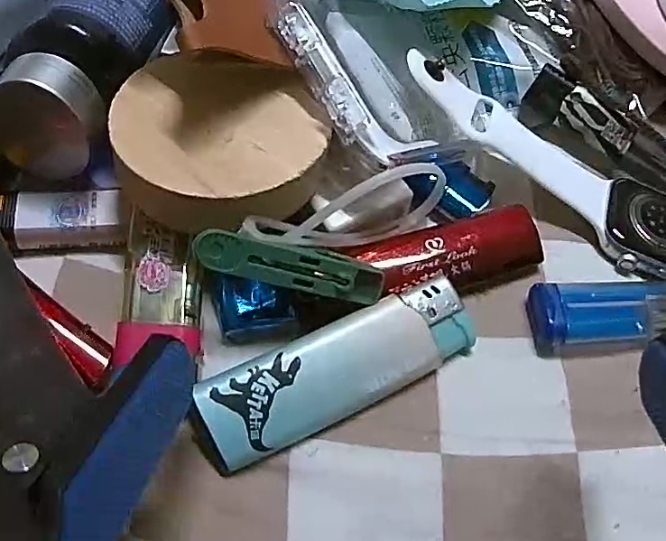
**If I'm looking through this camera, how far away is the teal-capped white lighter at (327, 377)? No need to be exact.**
0.14m

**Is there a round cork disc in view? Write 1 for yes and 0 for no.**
1

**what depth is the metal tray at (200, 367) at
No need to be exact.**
not found

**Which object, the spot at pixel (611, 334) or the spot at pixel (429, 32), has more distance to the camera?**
the spot at pixel (429, 32)

